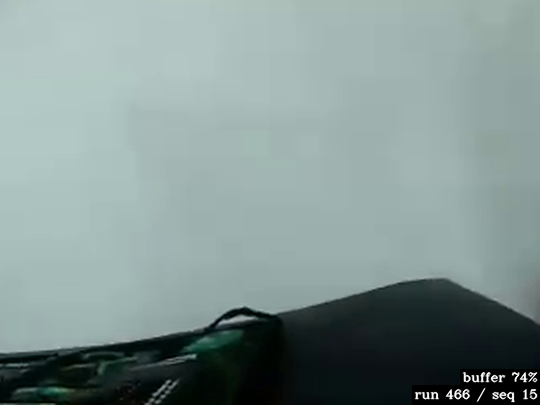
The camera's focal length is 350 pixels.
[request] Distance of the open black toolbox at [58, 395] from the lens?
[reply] Approx. 22.8 cm.
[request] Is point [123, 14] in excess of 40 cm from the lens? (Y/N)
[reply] Y.
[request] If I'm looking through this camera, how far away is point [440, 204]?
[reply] Approx. 52.6 cm.
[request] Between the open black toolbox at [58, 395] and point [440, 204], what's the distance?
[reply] Approx. 57.6 cm.
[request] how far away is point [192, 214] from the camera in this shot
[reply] Approx. 59.0 cm.
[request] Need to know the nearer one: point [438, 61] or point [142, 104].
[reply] Point [438, 61].
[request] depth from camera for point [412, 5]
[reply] Approx. 53.3 cm.
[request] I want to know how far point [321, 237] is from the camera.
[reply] Approx. 55.9 cm.
